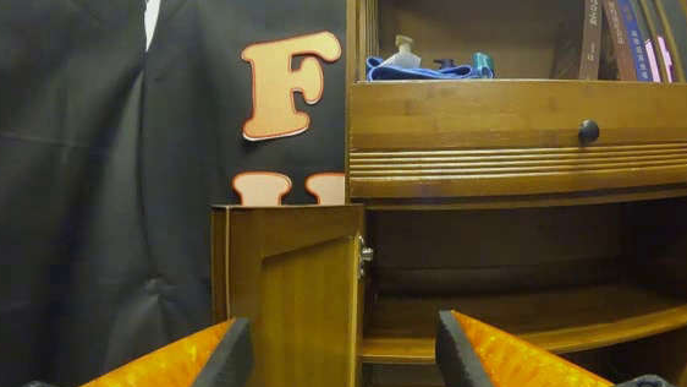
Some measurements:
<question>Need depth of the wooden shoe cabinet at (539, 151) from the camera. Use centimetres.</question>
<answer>approximately 39.0 cm</answer>
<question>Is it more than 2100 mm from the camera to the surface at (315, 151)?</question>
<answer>no</answer>
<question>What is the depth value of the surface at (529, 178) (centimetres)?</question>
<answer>approximately 39.1 cm</answer>
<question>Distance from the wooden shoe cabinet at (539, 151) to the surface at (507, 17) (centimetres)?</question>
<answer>approximately 55.3 cm</answer>
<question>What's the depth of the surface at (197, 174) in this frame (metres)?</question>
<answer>approximately 0.978 m</answer>
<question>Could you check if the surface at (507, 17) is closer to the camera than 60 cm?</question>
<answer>no</answer>
